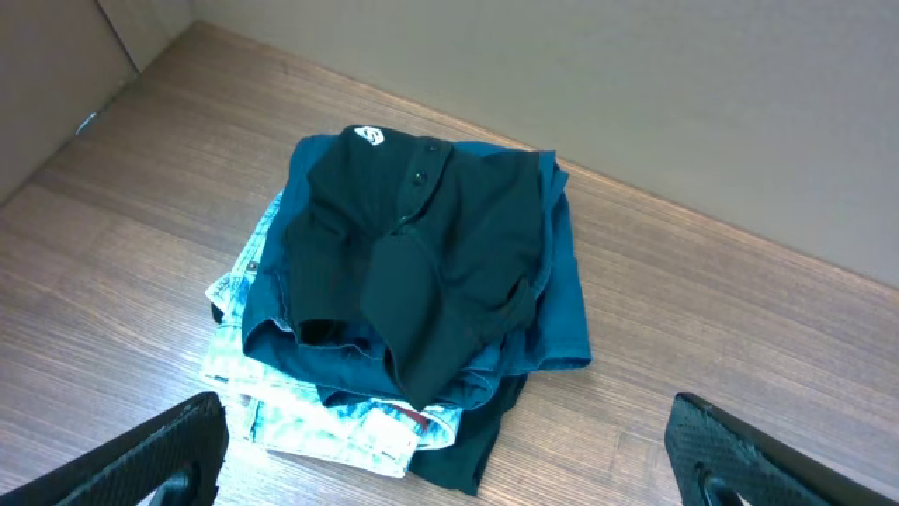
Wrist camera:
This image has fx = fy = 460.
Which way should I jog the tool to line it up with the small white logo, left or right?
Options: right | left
left
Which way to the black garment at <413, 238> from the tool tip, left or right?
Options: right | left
left
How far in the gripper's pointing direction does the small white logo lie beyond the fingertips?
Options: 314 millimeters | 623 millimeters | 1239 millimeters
314 millimeters
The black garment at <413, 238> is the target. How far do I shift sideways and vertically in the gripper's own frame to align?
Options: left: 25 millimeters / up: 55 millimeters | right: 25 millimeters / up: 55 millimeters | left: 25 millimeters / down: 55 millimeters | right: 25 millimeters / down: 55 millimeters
left: 25 millimeters / down: 55 millimeters
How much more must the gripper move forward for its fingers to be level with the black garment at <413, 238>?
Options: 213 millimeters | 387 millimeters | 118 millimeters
213 millimeters
